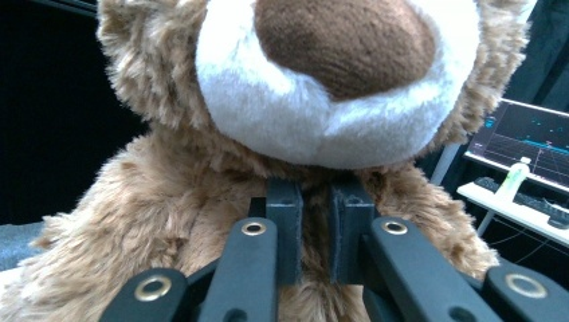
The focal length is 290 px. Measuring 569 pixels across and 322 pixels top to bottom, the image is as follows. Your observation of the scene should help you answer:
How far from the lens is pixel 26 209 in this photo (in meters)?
1.20

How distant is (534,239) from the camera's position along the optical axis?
149.1 centimetres

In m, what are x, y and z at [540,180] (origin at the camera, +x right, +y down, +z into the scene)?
(1.276, 0.098, 1.442)

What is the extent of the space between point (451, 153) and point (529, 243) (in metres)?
0.64

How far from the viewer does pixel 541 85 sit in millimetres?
1553

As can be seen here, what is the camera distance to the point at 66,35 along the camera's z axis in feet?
2.95

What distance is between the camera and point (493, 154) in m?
1.54

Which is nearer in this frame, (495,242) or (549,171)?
(549,171)

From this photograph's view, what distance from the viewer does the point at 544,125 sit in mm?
1427

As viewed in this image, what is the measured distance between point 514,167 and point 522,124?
37.0cm

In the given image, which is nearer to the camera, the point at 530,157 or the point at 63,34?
the point at 63,34

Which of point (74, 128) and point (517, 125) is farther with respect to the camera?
point (517, 125)

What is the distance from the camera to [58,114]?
1028mm

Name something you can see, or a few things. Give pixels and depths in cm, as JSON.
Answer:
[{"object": "monitor", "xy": [524, 144], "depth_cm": 147.3}]

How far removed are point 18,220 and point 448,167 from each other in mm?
2315

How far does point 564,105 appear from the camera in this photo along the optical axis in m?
1.50

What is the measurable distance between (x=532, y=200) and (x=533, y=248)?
1.023ft

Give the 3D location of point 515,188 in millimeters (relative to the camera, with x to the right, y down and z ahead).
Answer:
(1013, 121, 1264)
